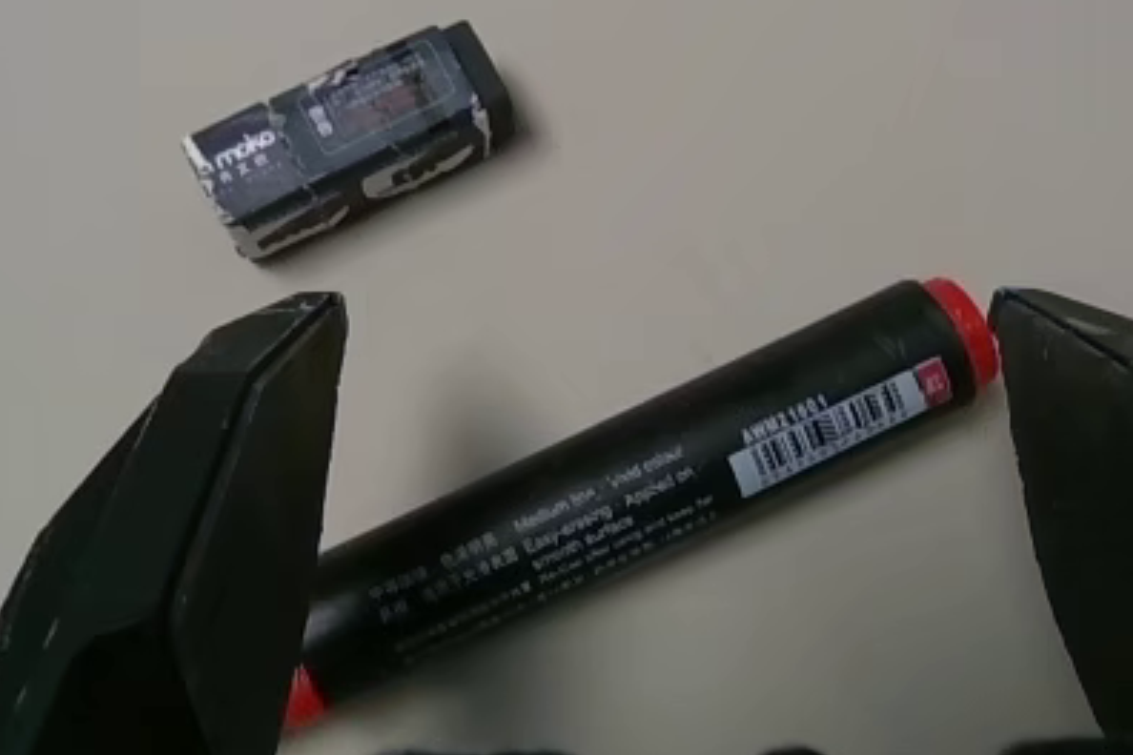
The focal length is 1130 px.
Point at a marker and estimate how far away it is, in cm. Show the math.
Location: (630, 501)
Edges: (590, 428), (653, 556)
Size in the image = √((653 - 590)² + (556 - 428)²) = 143 px
Physical size ≈ 1.8 cm
Depth = focal length · physical size / size in the image = 1130 · 1.8 / 143 = 14.2 cm
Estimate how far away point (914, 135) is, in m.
0.167
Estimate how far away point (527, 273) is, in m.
0.161
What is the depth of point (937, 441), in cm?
15.3
